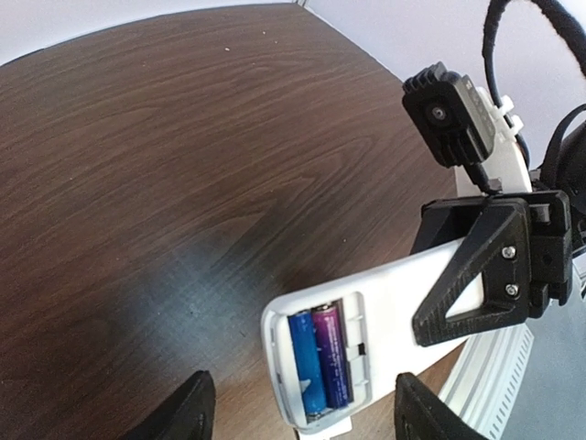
Can you tell how far the spot at pixel (48, 181) is from the camera?
=> 0.234m.
Which is the closer of the two, the spot at pixel (348, 194) or the spot at pixel (490, 283)?
=> The spot at pixel (490, 283).
Estimate the real-world distance between the spot at pixel (48, 181) and the spot at pixel (189, 53).
=> 0.283m.
What's the difference between how far the spot at pixel (244, 124) is and how far the spot at pixel (425, 356) is from the camera?
=> 0.238m.
